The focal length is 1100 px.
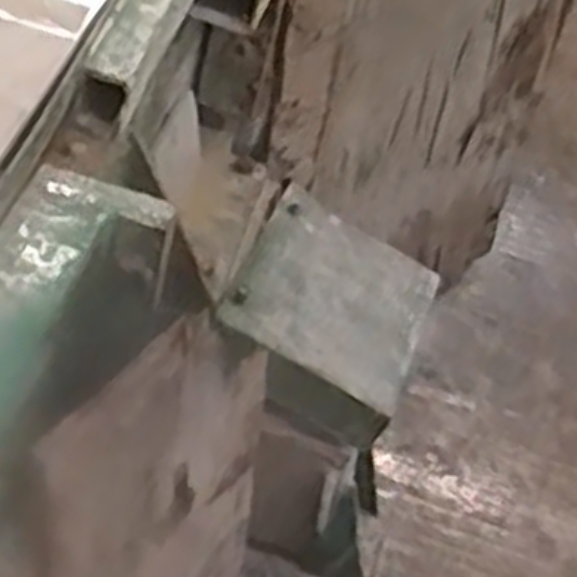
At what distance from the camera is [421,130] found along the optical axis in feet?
4.94

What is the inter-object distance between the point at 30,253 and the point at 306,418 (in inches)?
22.85

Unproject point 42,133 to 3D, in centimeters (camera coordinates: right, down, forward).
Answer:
(-16.8, -10.6, 74.4)

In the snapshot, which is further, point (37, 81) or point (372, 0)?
point (372, 0)

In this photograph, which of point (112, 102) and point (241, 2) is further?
point (241, 2)

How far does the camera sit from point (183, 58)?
1146mm

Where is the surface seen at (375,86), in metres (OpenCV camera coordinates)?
(0.107, -0.250, 1.389)

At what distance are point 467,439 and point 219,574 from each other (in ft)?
1.82

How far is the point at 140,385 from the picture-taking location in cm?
81.8

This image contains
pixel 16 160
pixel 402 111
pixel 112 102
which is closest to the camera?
pixel 16 160

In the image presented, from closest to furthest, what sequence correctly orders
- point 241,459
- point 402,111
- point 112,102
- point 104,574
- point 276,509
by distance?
1. point 112,102
2. point 104,574
3. point 241,459
4. point 276,509
5. point 402,111

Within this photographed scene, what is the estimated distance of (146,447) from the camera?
0.86 metres

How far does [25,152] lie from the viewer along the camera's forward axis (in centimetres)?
72.6

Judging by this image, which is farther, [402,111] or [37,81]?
[402,111]

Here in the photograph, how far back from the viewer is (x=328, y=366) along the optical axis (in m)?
1.18

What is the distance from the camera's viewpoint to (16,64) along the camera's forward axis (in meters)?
0.78

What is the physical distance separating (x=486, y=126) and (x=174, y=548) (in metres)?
0.84

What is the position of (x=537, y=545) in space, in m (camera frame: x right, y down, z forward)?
(0.334, 0.346, 1.500)

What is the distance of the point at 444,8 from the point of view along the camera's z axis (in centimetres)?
139.5

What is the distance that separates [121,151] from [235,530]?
41.3 cm

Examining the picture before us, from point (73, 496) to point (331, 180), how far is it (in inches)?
29.73

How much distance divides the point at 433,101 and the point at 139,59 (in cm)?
73.0

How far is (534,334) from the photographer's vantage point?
1.76 m
